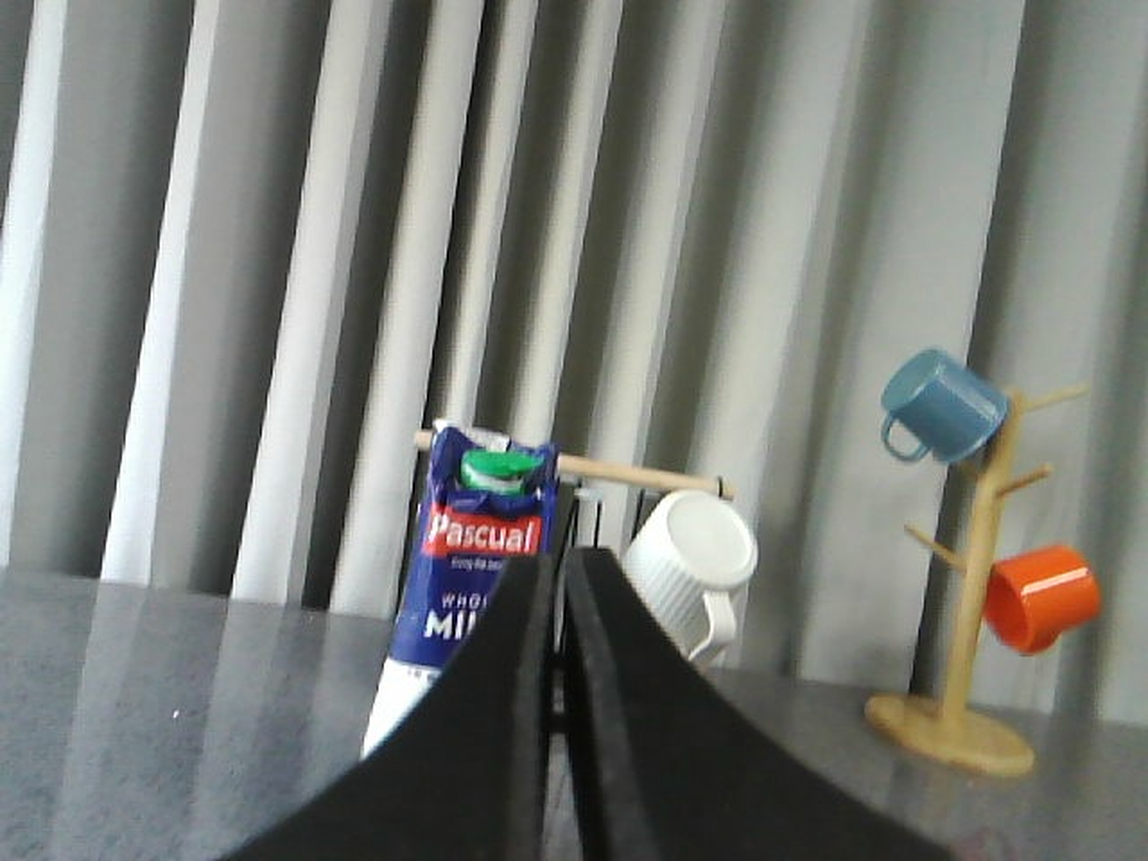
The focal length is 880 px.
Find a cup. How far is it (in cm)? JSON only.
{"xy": [935, 395], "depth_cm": 72.7}
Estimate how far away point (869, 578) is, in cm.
84.5
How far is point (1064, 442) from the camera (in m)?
0.87
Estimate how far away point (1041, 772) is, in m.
0.67
